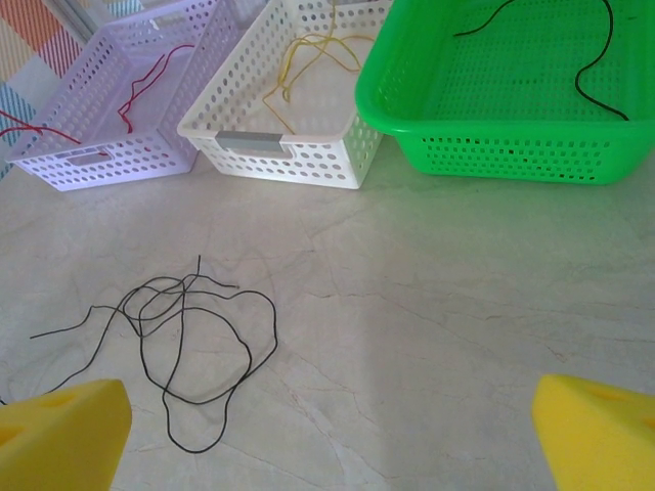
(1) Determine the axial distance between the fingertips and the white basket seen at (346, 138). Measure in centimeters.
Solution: 29.4 cm or so.
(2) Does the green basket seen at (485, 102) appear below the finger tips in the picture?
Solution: No.
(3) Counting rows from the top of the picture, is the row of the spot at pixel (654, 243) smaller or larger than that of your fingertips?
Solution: The row number is smaller for the spot at pixel (654, 243).
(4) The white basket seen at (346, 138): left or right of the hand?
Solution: Easy: right.
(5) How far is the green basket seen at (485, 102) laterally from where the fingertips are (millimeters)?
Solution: It's 171 mm to the right.
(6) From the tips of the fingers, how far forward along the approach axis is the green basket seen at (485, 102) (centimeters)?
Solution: Estimated 38.4 cm.
